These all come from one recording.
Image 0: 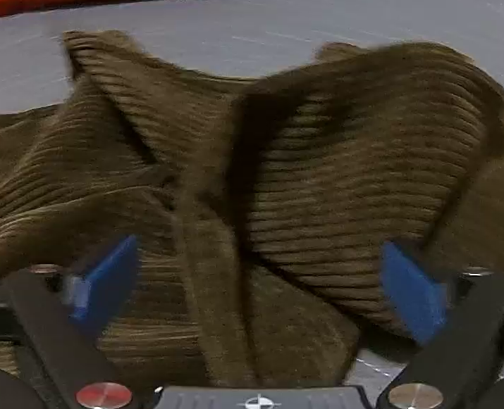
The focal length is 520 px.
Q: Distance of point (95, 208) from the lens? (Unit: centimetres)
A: About 31.7 cm.
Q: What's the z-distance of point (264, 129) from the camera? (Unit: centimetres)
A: Maybe 26.9 cm.
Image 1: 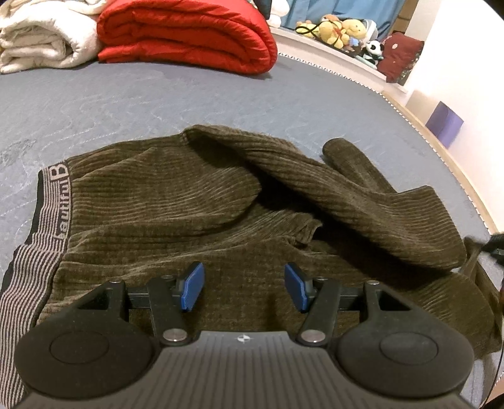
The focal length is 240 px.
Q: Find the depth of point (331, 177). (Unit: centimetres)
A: Estimated at 25.8 cm.
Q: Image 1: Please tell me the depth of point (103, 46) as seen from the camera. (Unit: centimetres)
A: It's about 50.8 cm away.
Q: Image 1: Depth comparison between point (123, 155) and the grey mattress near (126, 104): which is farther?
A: the grey mattress near (126, 104)
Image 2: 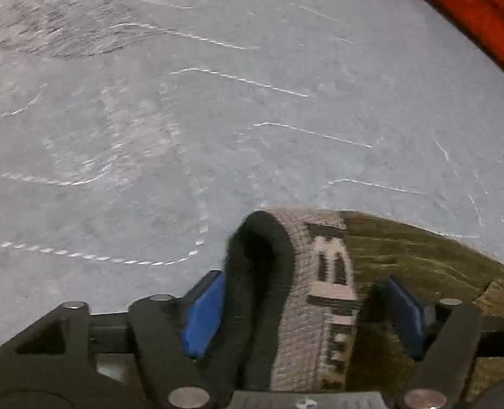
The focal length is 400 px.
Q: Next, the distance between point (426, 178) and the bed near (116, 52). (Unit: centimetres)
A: I get 22.8 cm.
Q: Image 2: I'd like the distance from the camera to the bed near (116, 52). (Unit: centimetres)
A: Roughly 21.5 cm.
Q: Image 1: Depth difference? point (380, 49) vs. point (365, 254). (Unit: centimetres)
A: Around 78.9 cm deeper.
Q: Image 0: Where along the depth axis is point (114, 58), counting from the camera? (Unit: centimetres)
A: It's roughly 39.2 cm from the lens.
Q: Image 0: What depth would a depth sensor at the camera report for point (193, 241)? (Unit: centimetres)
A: Estimated at 24.1 cm.
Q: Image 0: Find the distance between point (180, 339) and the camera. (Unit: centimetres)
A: About 25.9 cm.
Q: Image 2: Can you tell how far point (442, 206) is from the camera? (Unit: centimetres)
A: Its depth is about 26.6 cm.
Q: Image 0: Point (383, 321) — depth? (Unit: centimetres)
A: Maybe 24.0 cm.
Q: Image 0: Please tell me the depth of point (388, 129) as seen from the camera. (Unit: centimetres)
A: About 25.1 cm from the camera.
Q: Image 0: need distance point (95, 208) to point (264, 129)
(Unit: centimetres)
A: Just about 12.1 cm.
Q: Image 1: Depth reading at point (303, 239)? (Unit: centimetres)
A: That's 23.6 cm.
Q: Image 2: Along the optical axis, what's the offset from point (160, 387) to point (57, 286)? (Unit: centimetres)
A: Point (57, 286) is 7.6 cm farther back.
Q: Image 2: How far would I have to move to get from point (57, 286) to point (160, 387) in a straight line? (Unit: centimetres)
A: ~9.7 cm
